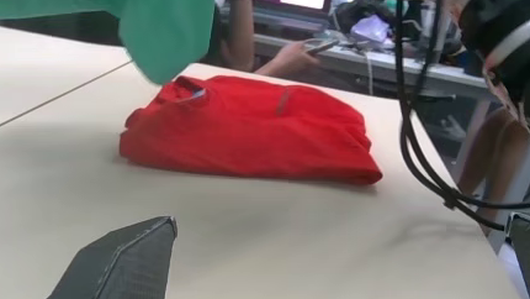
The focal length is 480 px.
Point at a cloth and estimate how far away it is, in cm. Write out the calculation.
Position in the image: (234, 126)
Opposite edges: (129, 119), (366, 136)
Apparent size = √((366 − 129)² + (136 − 119)²) = 238 px
Actual size ≈ 22.5 cm
Depth = focal length × actual size / apparent size = 480 × 22.5 / 238 = 45.4 cm
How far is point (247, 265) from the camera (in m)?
0.27
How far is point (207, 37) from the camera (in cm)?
32.8
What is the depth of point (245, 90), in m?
0.55
